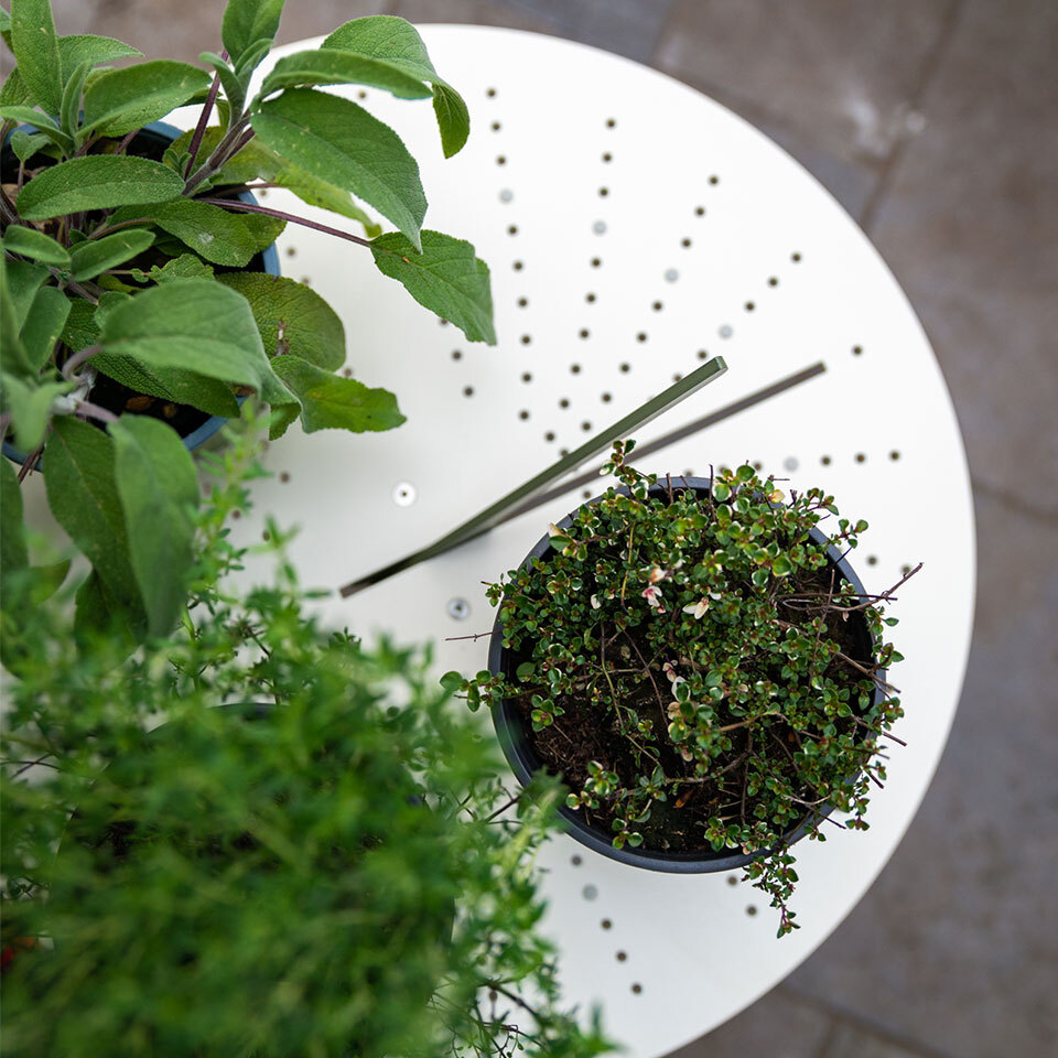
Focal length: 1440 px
(1) Would you mind estimating how wide the potted creeping plant at pixel (695, 672) is, in centimetres?
Solution: 15.1 centimetres
(2) How wide should I open the fingers to get around the dark blue plant pot at pixel (594, 833), in centimetres?
Solution: 13.6 centimetres
(3) Of the small green leaf at pixel (157, 514) and the dark blue plant pot at pixel (594, 833), which has the smaller depth?
Solution: The small green leaf
(4) I'm curious how long the small green leaf at pixel (157, 514) is. Answer in centimetres.
Solution: 6.3 centimetres
(5) Between the potted creeping plant at pixel (695, 672) and the plant branch at pixel (283, 216), how far is it, in centimetres?
Solution: 22.2 centimetres
